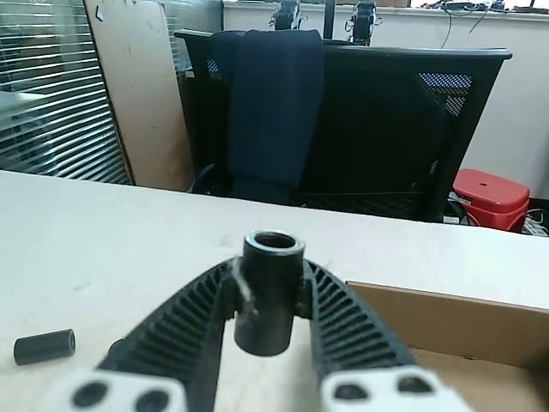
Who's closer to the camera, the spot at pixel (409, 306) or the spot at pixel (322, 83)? the spot at pixel (409, 306)
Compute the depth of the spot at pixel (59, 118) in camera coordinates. approx. 39.8 in
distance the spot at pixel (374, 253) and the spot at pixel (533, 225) approx. 83.6 in
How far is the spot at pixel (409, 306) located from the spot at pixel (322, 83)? approx. 13.1 in
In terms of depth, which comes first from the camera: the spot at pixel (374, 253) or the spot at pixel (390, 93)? the spot at pixel (374, 253)
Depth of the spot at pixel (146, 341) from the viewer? approx. 3.7 in
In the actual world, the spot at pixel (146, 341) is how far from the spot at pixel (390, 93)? approx. 21.9 in
